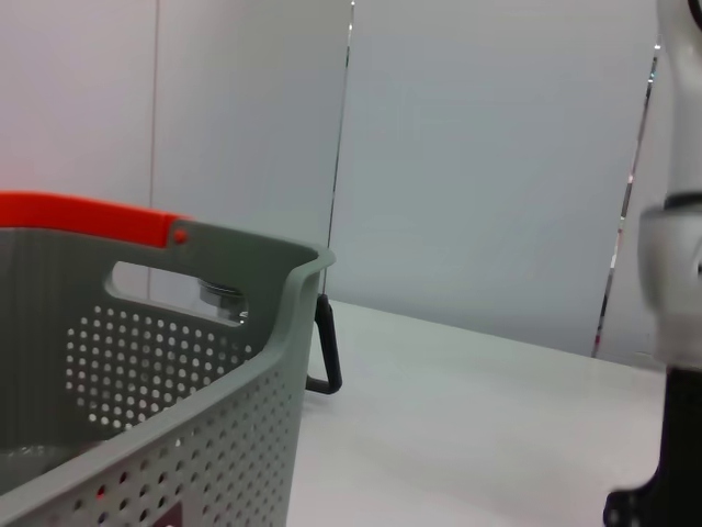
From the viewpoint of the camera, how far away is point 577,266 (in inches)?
35.26

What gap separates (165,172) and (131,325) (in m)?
0.207

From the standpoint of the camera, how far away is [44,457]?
48.4 centimetres

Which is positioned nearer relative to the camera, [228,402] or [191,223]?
[228,402]

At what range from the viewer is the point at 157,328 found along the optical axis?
455mm

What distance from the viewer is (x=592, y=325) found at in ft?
2.966

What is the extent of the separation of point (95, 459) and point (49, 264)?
288mm

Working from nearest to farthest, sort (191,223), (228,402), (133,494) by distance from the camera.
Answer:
(133,494) → (228,402) → (191,223)

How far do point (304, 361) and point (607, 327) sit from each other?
0.646m

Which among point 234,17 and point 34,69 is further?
point 234,17

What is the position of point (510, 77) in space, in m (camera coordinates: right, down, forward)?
(0.217, -0.247, 0.874)

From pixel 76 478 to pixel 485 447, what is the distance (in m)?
0.445

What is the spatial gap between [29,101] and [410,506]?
39.5 centimetres

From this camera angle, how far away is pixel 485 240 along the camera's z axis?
926 millimetres

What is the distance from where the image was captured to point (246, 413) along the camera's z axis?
0.310 meters

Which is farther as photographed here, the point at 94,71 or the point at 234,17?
the point at 234,17

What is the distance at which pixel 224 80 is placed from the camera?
2.248 feet

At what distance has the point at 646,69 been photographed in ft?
2.714

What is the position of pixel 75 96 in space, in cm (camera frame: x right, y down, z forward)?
(-20.3, -13.0, 51.1)

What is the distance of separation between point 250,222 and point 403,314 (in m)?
0.304

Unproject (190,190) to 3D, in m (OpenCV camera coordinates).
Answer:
(-0.152, -0.076, 0.664)

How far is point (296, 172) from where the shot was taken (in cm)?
86.6

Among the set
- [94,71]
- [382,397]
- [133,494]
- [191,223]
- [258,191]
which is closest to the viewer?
[133,494]
